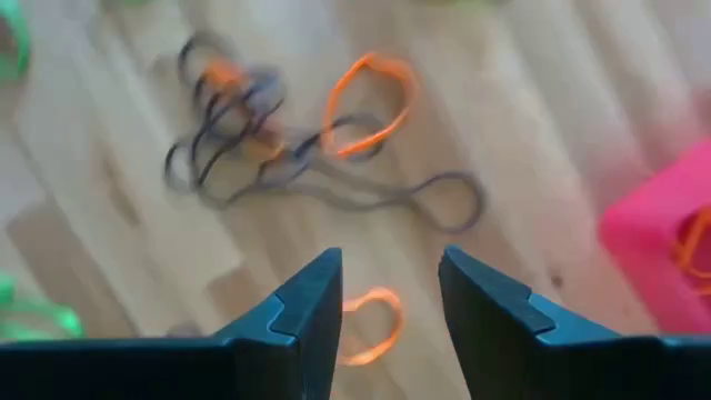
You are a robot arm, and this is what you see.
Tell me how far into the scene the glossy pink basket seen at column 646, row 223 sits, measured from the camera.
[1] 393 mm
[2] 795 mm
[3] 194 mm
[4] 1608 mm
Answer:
3
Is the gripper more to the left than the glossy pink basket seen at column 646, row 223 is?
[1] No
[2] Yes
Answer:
2
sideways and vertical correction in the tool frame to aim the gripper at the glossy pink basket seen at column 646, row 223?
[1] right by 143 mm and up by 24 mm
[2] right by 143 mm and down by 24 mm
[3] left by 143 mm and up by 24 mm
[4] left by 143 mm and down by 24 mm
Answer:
2
